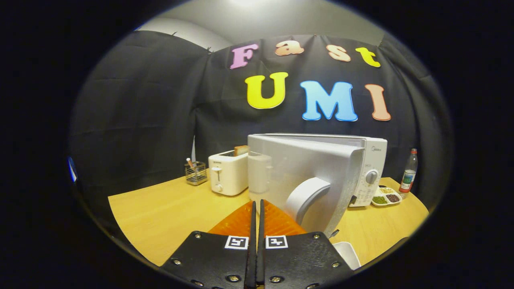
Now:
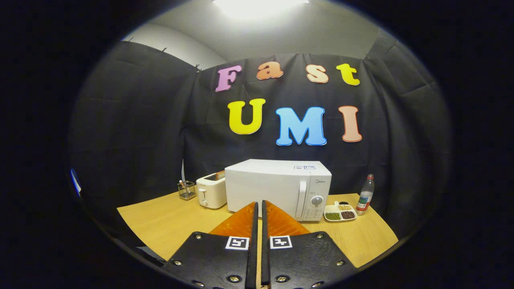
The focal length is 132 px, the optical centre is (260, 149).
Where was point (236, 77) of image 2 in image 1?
[253, 54]
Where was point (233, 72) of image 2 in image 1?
[250, 50]
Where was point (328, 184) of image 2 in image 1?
[383, 155]
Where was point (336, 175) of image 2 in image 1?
hidden
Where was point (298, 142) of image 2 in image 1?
[328, 117]
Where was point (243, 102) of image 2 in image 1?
[263, 77]
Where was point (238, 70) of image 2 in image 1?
[255, 48]
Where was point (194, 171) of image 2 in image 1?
[206, 151]
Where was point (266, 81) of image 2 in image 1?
[286, 57]
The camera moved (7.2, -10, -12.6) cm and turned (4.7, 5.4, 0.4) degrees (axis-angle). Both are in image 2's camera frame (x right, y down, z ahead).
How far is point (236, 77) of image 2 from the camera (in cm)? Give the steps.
Match in image 1: (253, 54)
Lens distortion: too large to triangulate
Estimated depth ≈ 101.5 cm
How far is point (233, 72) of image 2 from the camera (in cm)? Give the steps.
Match in image 1: (250, 50)
Lens distortion: too large to triangulate
Estimated depth ≈ 102.9 cm
